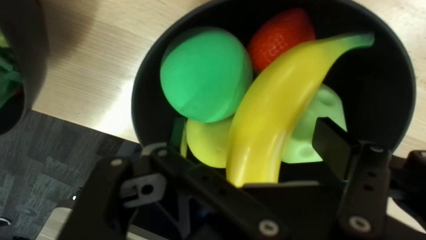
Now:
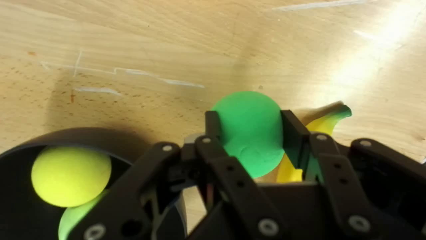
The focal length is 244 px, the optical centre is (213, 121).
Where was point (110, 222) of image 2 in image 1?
on the gripper
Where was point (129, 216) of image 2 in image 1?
on the gripper
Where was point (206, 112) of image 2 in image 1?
moved
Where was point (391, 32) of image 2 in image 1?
out of view
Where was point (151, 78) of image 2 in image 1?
out of view
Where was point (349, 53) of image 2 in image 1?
out of view
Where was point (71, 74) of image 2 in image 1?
out of view
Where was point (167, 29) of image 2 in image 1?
out of view
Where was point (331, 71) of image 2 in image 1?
out of view
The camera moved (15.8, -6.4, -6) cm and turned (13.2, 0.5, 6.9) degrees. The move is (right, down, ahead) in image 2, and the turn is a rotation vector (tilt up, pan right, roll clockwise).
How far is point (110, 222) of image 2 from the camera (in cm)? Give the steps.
Match in image 1: it moves with the camera, so can't triangulate
Depth by eye: about 7.6 cm
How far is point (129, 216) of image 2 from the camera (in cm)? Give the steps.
Match in image 1: it moves with the camera, so can't triangulate
Depth by eye: about 8.0 cm
